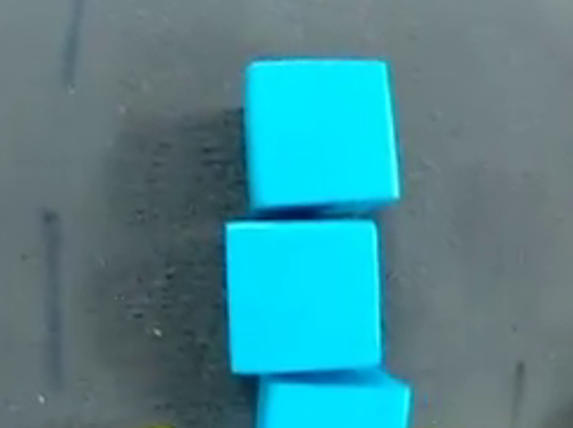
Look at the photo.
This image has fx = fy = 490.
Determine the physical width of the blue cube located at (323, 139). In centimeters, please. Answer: 3.0
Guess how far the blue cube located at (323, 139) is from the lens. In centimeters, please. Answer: 9.6
